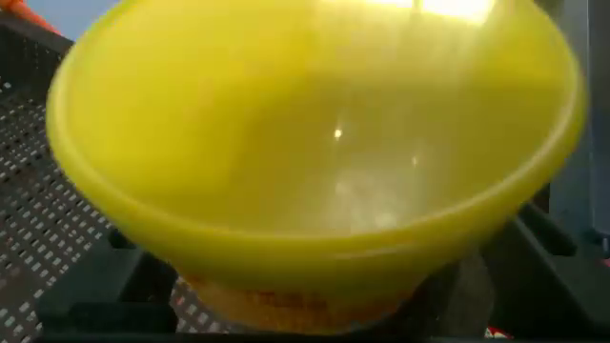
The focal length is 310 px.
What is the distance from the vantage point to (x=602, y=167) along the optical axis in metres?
0.130

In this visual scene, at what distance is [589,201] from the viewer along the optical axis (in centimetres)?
12.6

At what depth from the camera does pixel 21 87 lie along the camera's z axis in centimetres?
35.6
